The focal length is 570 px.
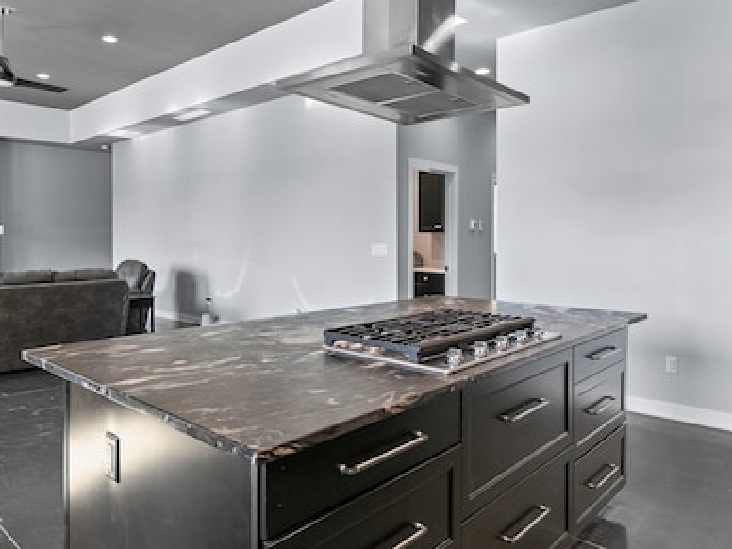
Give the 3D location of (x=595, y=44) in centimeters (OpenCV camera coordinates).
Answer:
(166, -170, 430)

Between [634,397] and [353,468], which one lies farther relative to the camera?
[634,397]

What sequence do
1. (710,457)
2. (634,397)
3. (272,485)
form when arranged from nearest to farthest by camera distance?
1. (272,485)
2. (710,457)
3. (634,397)

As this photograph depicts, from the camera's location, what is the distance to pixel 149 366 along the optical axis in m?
1.48

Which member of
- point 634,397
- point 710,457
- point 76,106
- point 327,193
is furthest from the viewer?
point 76,106

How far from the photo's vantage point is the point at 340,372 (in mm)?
1505

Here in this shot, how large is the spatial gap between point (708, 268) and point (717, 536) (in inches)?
77.1

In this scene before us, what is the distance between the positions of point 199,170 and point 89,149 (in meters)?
3.49

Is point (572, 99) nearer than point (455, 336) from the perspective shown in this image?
No

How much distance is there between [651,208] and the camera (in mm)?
4131

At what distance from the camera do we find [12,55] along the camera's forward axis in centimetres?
598

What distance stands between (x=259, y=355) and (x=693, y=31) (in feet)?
12.5

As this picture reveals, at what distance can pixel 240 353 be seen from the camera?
5.58ft

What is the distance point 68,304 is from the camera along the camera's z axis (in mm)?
4808

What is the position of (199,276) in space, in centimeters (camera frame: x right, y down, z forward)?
(-229, 2, 749)

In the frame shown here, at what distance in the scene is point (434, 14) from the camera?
7.26 feet

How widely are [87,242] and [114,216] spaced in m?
0.89

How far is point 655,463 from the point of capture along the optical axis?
10.8 ft

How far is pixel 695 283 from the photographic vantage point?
13.1 feet

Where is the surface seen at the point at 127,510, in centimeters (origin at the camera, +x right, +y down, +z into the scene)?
(-59, 58, 136)

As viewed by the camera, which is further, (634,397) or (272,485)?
(634,397)

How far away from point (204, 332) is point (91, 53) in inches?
215

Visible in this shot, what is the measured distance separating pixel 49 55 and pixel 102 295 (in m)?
3.10
